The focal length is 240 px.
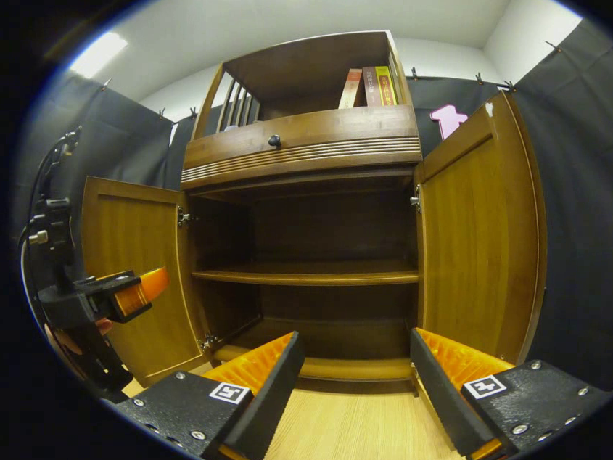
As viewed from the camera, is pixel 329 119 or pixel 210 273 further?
pixel 210 273

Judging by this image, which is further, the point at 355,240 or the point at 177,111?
the point at 177,111

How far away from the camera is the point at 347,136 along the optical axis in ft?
1.367

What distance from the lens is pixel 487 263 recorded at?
0.533 feet

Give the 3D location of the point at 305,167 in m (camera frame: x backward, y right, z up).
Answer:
(-0.438, -0.006, 0.138)

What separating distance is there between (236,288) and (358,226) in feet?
1.604

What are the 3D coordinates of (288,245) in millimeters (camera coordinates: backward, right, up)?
(-848, -68, -65)

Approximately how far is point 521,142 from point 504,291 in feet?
0.443

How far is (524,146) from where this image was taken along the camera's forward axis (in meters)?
0.098

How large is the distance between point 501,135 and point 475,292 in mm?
175

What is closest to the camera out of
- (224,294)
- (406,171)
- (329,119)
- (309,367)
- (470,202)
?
(470,202)

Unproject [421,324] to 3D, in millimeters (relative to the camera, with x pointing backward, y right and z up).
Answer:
(-359, 206, -204)

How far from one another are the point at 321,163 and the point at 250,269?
37.0 cm

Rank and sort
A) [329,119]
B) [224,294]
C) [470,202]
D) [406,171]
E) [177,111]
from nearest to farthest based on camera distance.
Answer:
1. [470,202]
2. [406,171]
3. [329,119]
4. [224,294]
5. [177,111]

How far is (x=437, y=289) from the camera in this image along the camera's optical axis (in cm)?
30.0

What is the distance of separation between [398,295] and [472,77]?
136.3 cm

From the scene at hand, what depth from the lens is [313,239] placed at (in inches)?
32.37

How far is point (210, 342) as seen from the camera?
0.555 meters

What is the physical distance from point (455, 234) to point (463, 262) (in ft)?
0.134

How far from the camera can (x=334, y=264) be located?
0.646 metres

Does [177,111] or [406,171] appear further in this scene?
[177,111]

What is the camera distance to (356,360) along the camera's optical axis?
520 millimetres

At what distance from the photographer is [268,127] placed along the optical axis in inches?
18.74
